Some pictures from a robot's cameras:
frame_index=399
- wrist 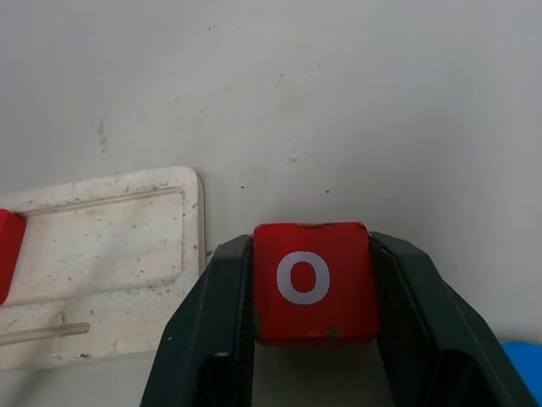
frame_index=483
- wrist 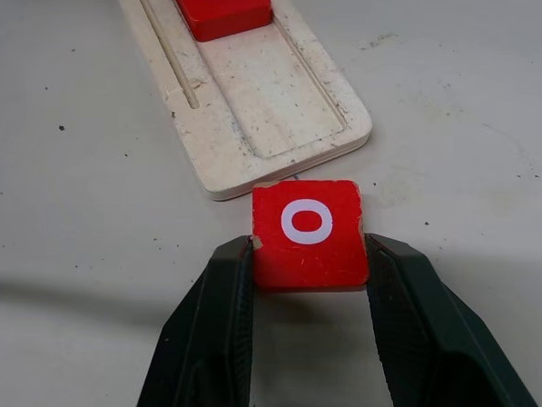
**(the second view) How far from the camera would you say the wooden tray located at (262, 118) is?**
4.6 in

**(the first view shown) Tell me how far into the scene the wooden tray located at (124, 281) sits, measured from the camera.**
4.2 in

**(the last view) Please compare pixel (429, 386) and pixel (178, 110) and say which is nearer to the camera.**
Pixel (429, 386)

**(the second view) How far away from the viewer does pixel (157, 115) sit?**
4.6 in

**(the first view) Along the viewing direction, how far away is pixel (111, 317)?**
3.9 in

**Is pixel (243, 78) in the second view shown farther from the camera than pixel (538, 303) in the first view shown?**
Yes

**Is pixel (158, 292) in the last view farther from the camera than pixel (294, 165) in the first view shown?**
No

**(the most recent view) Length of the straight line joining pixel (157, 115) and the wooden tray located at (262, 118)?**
1.3 in

